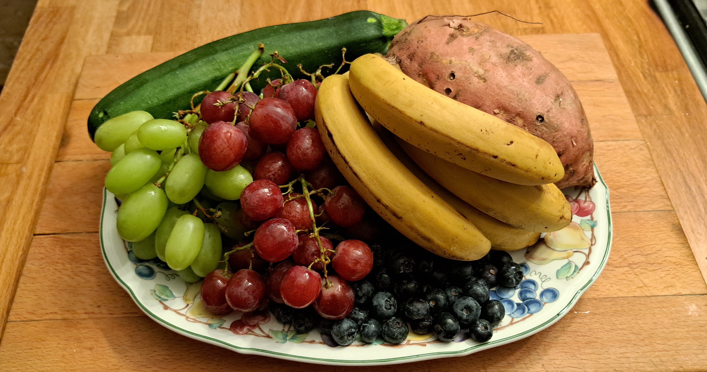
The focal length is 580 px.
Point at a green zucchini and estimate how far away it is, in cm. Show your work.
Location: (235, 50)
Endpoints: (94, 107), (405, 22)
Span in pixels = √((405 - 94)² + (107 - 22)²) = 322 px
Physical span ≈ 25.3 cm
Distance = focal length × physical span / span in pixels = 580 × 25.3 / 322 = 45.6 cm
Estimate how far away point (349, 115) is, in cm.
34.7
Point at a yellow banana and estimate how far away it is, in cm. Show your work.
Location: (451, 127)
Endpoints: (349, 75), (559, 180)
Span in pixels = √((559 - 349)² + (180 - 75)²) = 235 px
Physical span ≈ 12.6 cm
Distance = focal length × physical span / span in pixels = 580 × 12.6 / 235 = 31.1 cm
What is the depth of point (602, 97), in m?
0.494
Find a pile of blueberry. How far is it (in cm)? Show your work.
Location: (418, 297)
Endpoints: (280, 320), (522, 278)
Span in pixels = √((522 - 280)² + (320 - 278)²) = 246 px
Physical span ≈ 14.7 cm
Distance = focal length × physical span / span in pixels = 580 × 14.7 / 246 = 34.7 cm
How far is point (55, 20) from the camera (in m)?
0.561
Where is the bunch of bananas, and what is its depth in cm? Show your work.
Location: (438, 163)
Endpoints: (317, 95), (559, 228)
Span in pixels = √((559 - 317)² + (228 - 95)²) = 276 px
Physical span ≈ 15.9 cm
Distance = focal length × physical span / span in pixels = 580 × 15.9 / 276 = 33.4 cm
